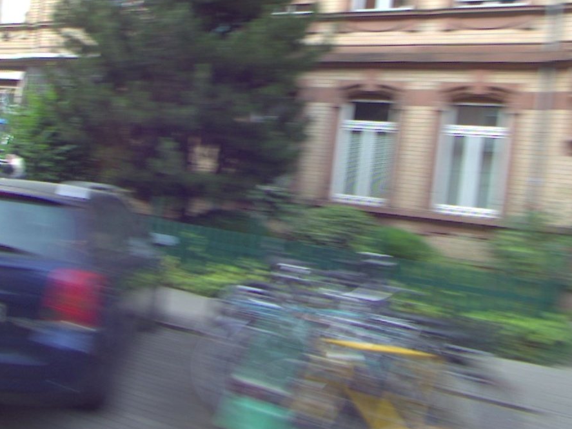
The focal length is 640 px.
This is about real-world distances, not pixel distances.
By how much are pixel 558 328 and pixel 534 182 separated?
412 centimetres

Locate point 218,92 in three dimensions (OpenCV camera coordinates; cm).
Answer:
(-108, -184, 994)

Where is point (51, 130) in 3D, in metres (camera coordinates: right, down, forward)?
(-4.32, -1.48, 11.22)

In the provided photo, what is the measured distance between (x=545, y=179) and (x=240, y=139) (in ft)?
17.3

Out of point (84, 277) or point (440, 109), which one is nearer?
point (84, 277)

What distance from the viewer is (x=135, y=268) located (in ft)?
15.3

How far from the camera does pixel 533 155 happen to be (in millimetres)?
11598

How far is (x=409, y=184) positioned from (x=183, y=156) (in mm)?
4349

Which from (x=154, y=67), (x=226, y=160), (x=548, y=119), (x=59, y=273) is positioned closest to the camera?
(x=59, y=273)

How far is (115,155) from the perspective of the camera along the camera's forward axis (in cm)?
1024

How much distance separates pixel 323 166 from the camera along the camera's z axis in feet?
42.3

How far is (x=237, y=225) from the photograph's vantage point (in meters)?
10.5

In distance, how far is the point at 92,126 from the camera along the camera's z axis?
36.9 ft

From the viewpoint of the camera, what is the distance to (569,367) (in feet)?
25.9

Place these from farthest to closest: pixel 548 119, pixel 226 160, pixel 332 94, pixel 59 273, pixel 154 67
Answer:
pixel 332 94
pixel 548 119
pixel 226 160
pixel 154 67
pixel 59 273

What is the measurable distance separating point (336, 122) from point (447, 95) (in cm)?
208

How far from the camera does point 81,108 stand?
10.5 meters

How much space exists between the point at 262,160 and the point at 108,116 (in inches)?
103

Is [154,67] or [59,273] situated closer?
[59,273]

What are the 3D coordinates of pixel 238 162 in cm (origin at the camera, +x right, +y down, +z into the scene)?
(-83, -86, 1078)

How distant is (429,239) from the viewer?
39.8 feet

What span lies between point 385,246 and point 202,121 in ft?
11.1

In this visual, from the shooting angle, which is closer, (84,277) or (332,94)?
(84,277)
